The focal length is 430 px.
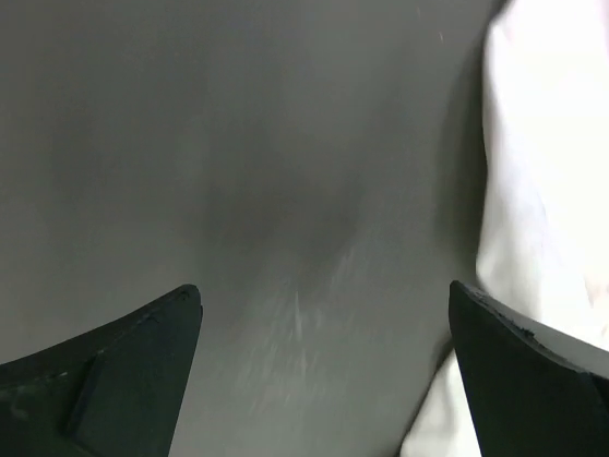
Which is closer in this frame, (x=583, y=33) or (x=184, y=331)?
(x=184, y=331)

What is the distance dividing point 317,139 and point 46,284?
0.117 meters

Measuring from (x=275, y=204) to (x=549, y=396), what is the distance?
0.122 metres

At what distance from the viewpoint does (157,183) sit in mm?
163

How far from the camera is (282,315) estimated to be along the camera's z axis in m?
0.187

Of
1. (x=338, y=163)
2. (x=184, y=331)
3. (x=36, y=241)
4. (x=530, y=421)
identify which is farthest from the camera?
(x=338, y=163)

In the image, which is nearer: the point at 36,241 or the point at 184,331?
the point at 184,331

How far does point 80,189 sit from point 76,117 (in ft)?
0.083

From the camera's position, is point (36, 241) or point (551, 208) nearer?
point (36, 241)

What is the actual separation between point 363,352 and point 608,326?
0.143 m

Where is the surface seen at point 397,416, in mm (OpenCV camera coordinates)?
(48, 96, 212)

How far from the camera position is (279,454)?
0.199 meters

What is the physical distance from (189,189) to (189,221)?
1.3 centimetres

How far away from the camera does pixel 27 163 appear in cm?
15.1

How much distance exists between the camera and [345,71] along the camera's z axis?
17.5cm

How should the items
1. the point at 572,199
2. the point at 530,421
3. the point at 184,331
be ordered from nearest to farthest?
the point at 530,421, the point at 184,331, the point at 572,199

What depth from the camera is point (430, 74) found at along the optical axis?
18.6 cm

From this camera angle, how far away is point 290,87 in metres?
0.171

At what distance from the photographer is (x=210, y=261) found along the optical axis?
0.174m

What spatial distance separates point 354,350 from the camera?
0.654 ft

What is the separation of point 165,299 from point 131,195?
53 millimetres

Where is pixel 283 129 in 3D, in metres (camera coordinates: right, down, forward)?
(-0.008, -0.040, 0.172)

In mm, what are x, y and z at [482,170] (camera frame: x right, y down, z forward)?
(86, -28, 202)
